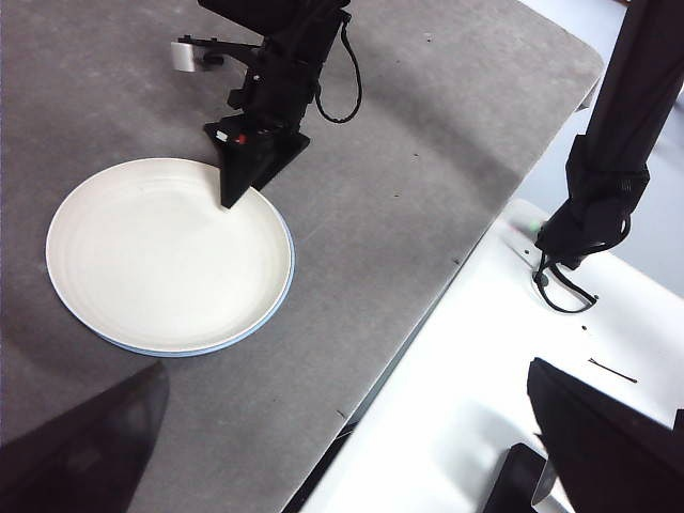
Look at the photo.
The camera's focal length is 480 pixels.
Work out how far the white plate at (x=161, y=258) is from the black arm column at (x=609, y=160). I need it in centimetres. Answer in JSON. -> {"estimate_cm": 43.7}
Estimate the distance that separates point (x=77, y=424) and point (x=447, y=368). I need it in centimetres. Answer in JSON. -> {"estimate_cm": 41.8}
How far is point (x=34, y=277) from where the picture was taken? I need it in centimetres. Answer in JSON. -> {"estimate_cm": 42.1}
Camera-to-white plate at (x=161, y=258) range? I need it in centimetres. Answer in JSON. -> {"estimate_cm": 45.7}
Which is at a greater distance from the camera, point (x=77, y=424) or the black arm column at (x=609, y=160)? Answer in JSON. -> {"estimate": "black arm column at (x=609, y=160)"}
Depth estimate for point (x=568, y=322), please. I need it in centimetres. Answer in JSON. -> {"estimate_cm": 53.9}
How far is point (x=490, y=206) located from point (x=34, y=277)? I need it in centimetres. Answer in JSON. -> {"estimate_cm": 49.6}
